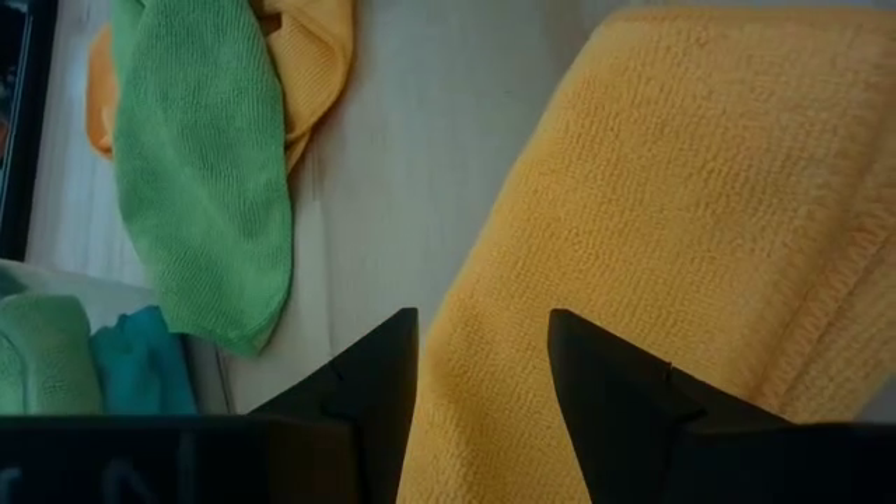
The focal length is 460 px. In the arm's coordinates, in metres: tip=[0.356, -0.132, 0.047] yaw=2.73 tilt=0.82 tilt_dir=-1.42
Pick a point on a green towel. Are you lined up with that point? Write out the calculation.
Green towel: at (200, 160)
Going straight down, the gripper lands at: (532, 346)
Error right in the image ≈ -0.160 m
Error up in the image ≈ 0.100 m
Image right, in the arm's axes = (cos(yaw), sin(yaw)) = (cos(2.73), sin(2.73)) = (-0.916, 0.400)
Image up, in the arm's axes = (-sin(yaw), cos(yaw)) = (-0.400, -0.916)
Move = error right × image right + error up × image up = -0.160 × (-0.916, 0.400) + 0.100 × (-0.400, -0.916) = (0.107, -0.156) m
New position = tip + move = (0.356, -0.132) + (0.107, -0.156) = (0.463, -0.288) m
Distance to move = √(0.107² + (-0.156)²) = 0.189 m
Lined up (within 0.02 m)? 0.189 ≥ 0.02, so no
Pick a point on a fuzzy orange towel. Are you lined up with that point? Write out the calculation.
Fuzzy orange towel: at (305, 25)
Going straight down, the gripper lands at: (532, 346)
Error right in the image ≈ -0.106 m
Error up in the image ≈ 0.165 m
Image right, in the arm's axes = (cos(yaw), sin(yaw)) = (cos(2.73), sin(2.73)) = (-0.916, 0.400)
Image up, in the arm's axes = (-sin(yaw), cos(yaw)) = (-0.400, -0.916)
Move = error right × image right + error up × image up = -0.106 × (-0.916, 0.400) + 0.165 × (-0.400, -0.916) = (0.031, -0.194) m
New position = tip + move = (0.356, -0.132) + (0.031, -0.194) = (0.387, -0.326) m
Distance to move = √(0.031² + (-0.194)²) = 0.196 m
Lined up (within 0.02 m)? 0.196 ≥ 0.02, so no
